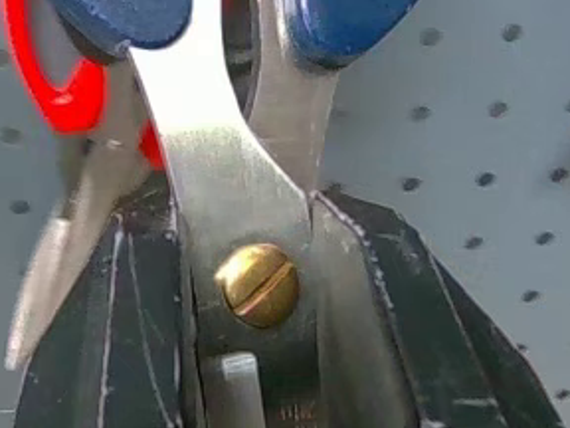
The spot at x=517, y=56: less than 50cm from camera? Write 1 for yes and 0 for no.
1
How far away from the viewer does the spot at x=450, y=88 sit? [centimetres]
approximately 23.5cm
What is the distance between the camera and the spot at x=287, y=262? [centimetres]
approximately 9.5cm
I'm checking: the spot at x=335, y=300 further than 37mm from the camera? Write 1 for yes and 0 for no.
1
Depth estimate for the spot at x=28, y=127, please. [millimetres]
approximately 216mm
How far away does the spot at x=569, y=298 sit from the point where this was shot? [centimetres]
approximately 29.0cm
